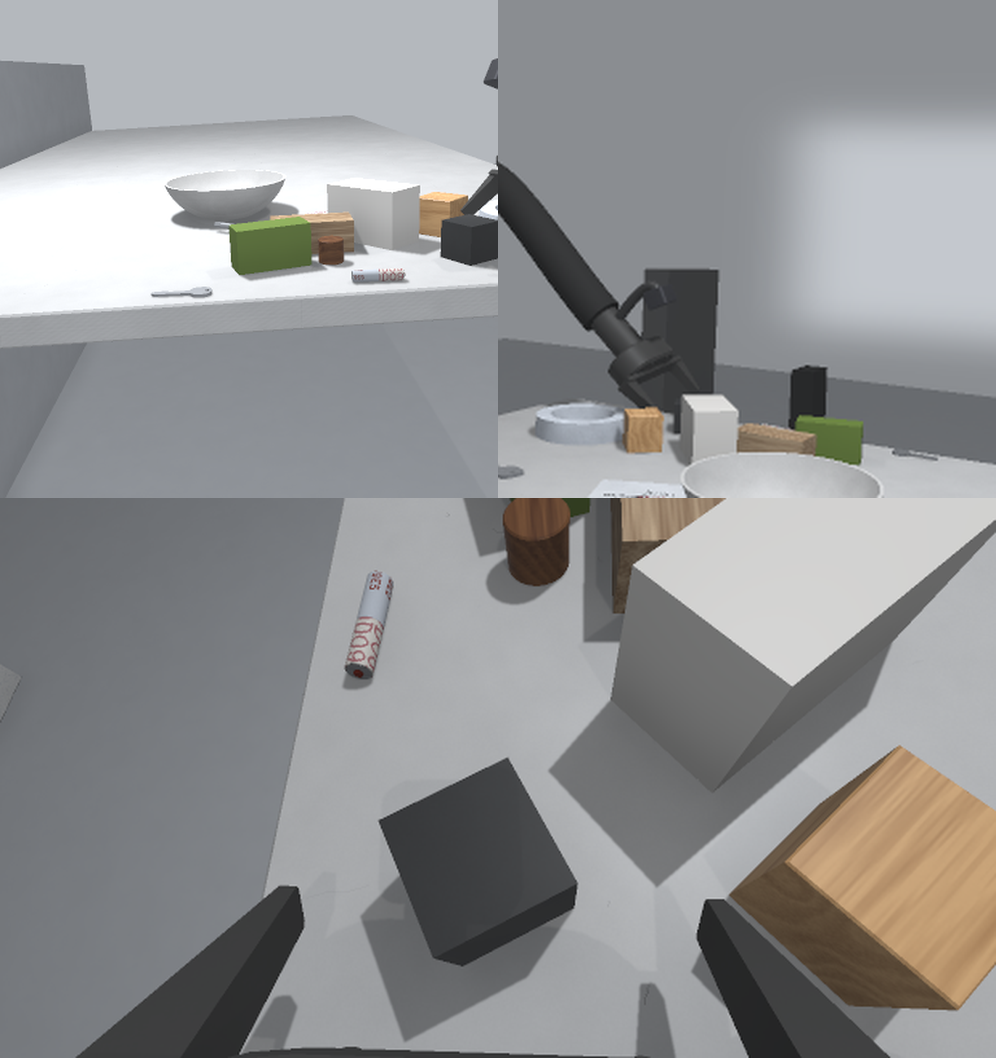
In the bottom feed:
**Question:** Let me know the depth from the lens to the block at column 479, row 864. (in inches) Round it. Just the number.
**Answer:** 5

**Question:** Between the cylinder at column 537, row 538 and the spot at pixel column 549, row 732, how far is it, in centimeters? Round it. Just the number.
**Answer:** 7

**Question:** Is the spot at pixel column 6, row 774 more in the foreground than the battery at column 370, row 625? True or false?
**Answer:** False.

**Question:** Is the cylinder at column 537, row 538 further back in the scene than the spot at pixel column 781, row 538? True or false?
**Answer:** True.

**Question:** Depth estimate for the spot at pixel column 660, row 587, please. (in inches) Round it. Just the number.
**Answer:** 5

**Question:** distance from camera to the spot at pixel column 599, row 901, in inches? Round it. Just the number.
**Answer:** 6

